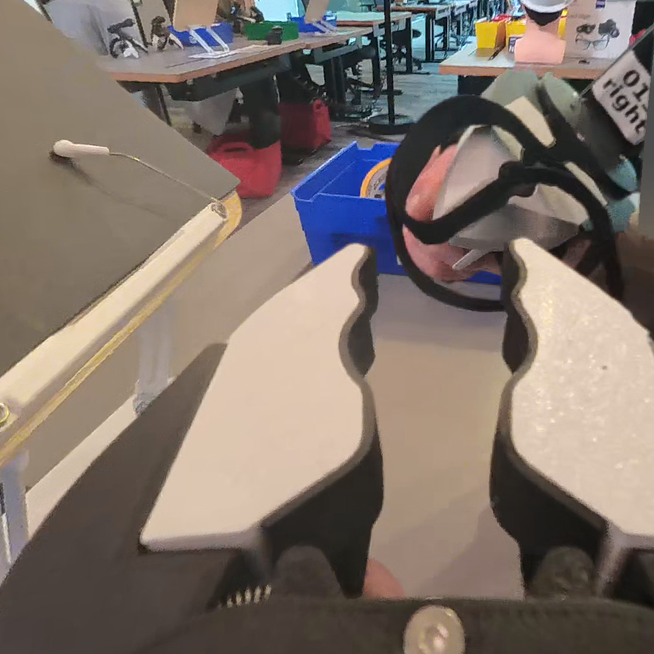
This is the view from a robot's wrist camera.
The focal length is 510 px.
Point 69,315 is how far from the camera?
Approximately 273 mm.
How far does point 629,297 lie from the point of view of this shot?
It's 324 mm away.
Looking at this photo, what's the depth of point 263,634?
54 mm.
